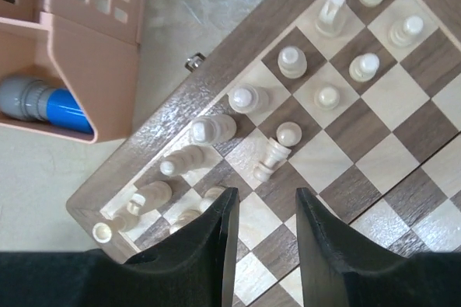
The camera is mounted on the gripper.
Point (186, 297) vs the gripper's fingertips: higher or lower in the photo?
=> lower
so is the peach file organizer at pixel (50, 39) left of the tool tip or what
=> yes
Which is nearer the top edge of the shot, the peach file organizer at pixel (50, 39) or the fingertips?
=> the peach file organizer at pixel (50, 39)
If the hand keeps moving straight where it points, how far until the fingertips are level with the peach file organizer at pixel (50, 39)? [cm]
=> 6.4 cm
